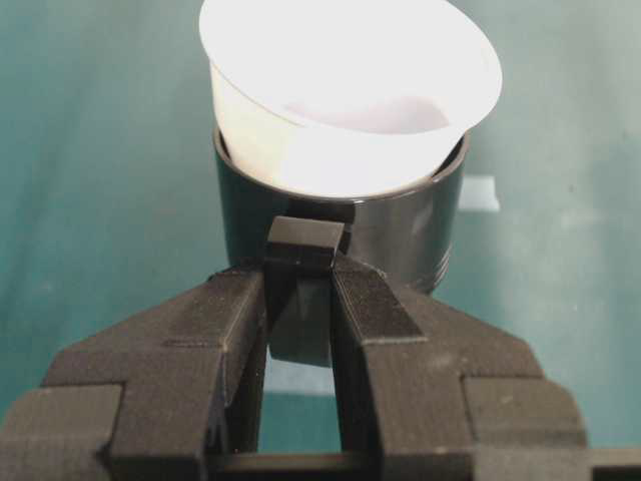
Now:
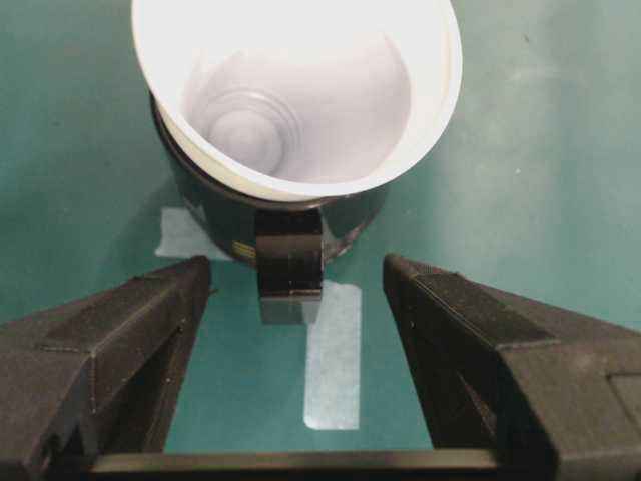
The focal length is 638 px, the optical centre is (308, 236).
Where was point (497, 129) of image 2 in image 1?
[550, 269]
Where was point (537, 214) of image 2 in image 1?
[594, 347]
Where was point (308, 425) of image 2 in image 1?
out of view
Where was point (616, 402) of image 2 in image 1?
on the gripper
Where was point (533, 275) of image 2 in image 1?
[594, 404]
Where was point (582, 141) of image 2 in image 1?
[630, 280]
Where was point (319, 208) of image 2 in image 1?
moved
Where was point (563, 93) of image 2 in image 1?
[609, 236]
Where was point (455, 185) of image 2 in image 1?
[515, 320]
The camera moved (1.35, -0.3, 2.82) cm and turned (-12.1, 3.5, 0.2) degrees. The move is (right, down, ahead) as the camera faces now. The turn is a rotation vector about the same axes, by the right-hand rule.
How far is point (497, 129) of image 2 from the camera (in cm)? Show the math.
Same point in image 1: (550, 269)
Lens distortion: small
With the camera's turn undone = (550, 269) rotated by (12.1, -3.5, -0.2) degrees = (509, 133)
Shift in x = 509 - 497 = 12 px
Pixels from centre = 509 - 308 = 201 px
Depth = (focal length * move right - pixels from centre * move ahead) / shift = (638 * 1.35 - 201 * 2.82) / 12 = (861.3 - 566.82) / 12 = 294.48 / 12 = 24.5 cm
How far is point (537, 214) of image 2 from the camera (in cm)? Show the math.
Same point in image 1: (594, 347)
Lens distortion: small
With the camera's turn undone = (594, 347) rotated by (12.1, -3.5, -0.2) degrees = (545, 209)
Shift in x = 545 - 537 = 8 px, too small to triangulate
Estimated depth ~ 23.5 cm
